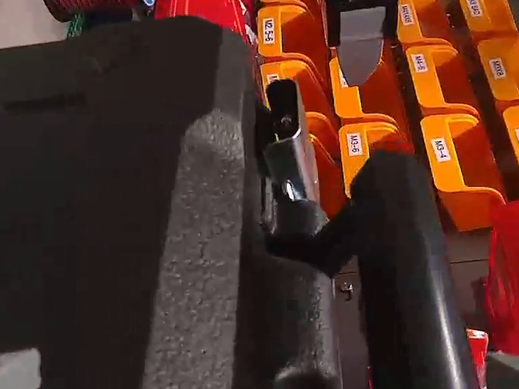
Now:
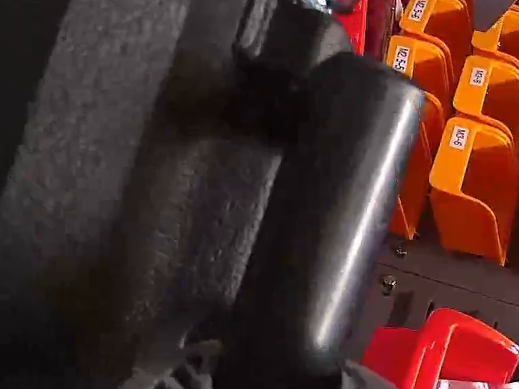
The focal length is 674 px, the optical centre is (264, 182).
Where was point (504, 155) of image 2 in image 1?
[394, 140]
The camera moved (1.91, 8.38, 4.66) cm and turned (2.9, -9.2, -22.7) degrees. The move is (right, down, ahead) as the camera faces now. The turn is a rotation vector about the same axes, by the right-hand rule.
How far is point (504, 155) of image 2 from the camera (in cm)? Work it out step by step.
Same point in image 1: (394, 140)
Lens distortion: small
Corrected for the turn = (394, 140) rotated by (-2.9, 9.2, 22.7) degrees = (508, 250)
Parallax in y = 250 - 155 = 95 px
Pixels from centre = 250 - 182 = 68 px
Depth = (focal length × move down - pixels from centre × move ahead) / parallax = (674 × 8.38 - 68 × 4.66) / 95 = (5648.12 - 316.88) / 95 = 5331.24 / 95 = 56.1 cm
